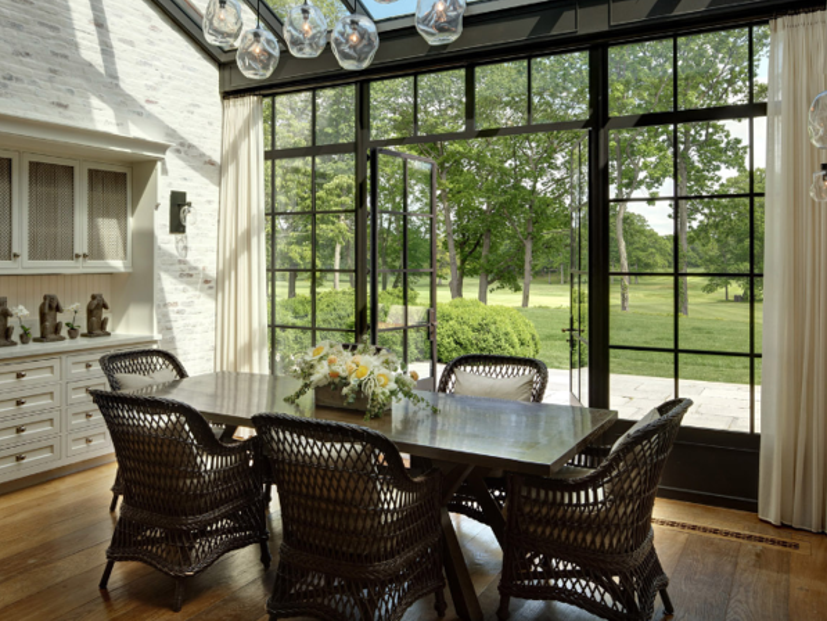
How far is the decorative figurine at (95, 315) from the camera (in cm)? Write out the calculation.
Edge pixels: (96, 293), (96, 336)
Real span ~ 31.1 cm
Span in the image = 336 - 293 = 43 px
Focal length ~ 690 px
Distance = focal length * real span / span in the image = 690 * 31.1 / 43 = 499.0 cm
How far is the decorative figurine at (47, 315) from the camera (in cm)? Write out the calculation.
Edge pixels: (49, 294), (49, 341)
Real span ~ 31.8 cm
Span in the image = 341 - 294 = 47 px
Distance = focal length * real span / span in the image = 690 * 31.8 / 47 = 466.9 cm
